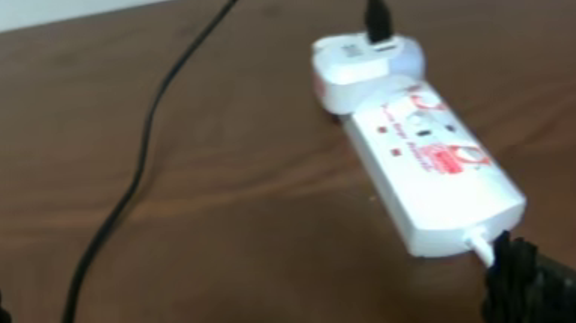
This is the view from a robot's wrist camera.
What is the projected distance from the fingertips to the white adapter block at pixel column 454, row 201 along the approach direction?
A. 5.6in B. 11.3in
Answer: A. 5.6in
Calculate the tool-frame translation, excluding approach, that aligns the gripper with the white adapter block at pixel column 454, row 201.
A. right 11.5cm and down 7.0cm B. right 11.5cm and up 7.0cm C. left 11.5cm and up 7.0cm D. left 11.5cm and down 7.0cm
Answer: A. right 11.5cm and down 7.0cm
